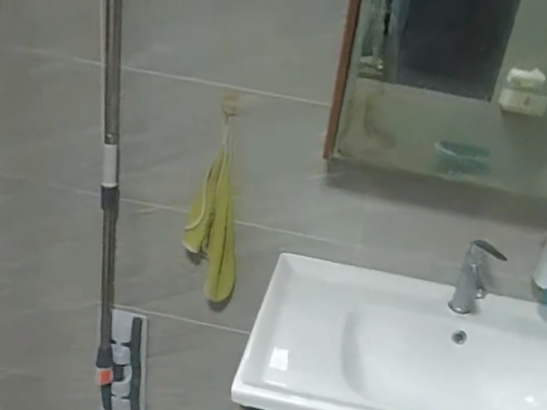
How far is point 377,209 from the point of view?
47.03 inches

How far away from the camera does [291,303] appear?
116.5cm

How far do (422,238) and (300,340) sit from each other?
1.148 ft

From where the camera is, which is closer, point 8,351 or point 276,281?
point 276,281

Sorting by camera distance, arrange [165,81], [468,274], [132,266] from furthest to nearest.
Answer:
[132,266] → [468,274] → [165,81]

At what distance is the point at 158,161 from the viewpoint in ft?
4.097

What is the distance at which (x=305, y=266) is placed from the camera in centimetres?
123.4

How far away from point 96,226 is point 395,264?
0.704 metres

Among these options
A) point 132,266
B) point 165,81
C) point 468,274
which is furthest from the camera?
point 132,266

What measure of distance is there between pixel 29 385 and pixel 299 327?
84.9 cm

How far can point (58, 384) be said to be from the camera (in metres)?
1.502

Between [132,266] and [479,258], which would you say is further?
[132,266]

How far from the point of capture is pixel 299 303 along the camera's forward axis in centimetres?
116.8

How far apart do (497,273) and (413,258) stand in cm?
18.2

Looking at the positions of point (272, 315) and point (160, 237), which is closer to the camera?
point (272, 315)

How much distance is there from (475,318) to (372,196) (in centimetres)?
34.8

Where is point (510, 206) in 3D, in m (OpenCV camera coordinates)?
(0.481, 0.003, 1.093)

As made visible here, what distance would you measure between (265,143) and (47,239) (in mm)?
580

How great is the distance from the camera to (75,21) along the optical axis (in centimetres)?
102.2

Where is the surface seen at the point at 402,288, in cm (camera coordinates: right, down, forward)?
(28.6, 18.5, 120.1)

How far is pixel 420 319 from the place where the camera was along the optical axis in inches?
45.59

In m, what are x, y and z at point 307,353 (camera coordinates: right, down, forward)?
(0.071, 0.313, 1.144)

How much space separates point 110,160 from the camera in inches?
46.34
